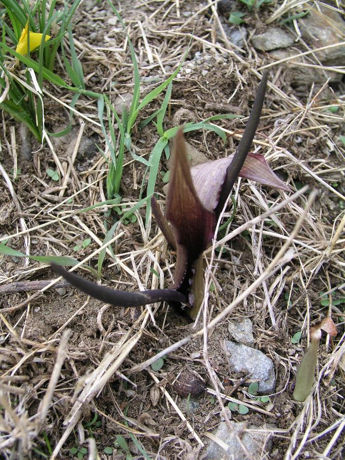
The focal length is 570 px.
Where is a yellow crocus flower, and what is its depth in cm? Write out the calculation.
Position in the image: (32, 40)
Endpoints: (15, 50), (48, 35)
Apparent size = sqrt((48 - 15)^2 + (50 - 35)^2) = 36 px
True size ≈ 2.4 cm
Distance from the camera = focal length * true size / apparent size = 570 * 2.4 / 36 = 38.0 cm
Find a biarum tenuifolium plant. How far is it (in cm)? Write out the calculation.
Position in the image: (191, 217)
Endpoints: (130, 306), (265, 76)
Apparent size = sqrt((265 - 130)^2 + (306 - 76)^2) = 267 px
True size ≈ 14.2 cm
Distance from the camera = focal length * true size / apparent size = 570 * 14.2 / 267 = 30.3 cm
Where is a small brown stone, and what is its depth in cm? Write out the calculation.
Position in the image: (189, 384)
Endpoints: (173, 383), (205, 385)
Apparent size = sqrt((205 - 173)^2 + (385 - 383)^2) = 32 px
True size ≈ 1.8 cm
Distance from the camera = focal length * true size / apparent size = 570 * 1.8 / 32 = 32.1 cm
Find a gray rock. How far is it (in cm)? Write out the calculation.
Position in the image: (252, 365)
Endpoints: (224, 341), (274, 385)
Apparent size = sqrt((274 - 224)^2 + (385 - 341)^2) = 67 px
True size ≈ 3.9 cm
Distance from the camera = focal length * true size / apparent size = 570 * 3.9 / 67 = 33.2 cm
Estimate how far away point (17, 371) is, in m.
0.30
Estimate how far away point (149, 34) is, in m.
0.42
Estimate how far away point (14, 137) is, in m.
0.39
